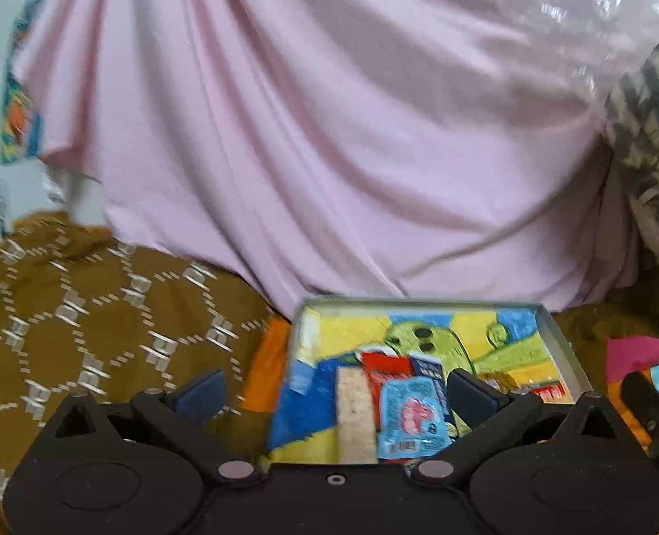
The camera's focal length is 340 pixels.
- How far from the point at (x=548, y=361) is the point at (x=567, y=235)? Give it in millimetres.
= 198
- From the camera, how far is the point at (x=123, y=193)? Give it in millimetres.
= 378
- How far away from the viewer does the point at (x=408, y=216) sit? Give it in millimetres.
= 413
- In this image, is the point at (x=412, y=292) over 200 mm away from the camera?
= Yes.
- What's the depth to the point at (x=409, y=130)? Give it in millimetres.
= 391
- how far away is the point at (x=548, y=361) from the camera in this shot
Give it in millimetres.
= 374
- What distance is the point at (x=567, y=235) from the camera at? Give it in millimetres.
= 430
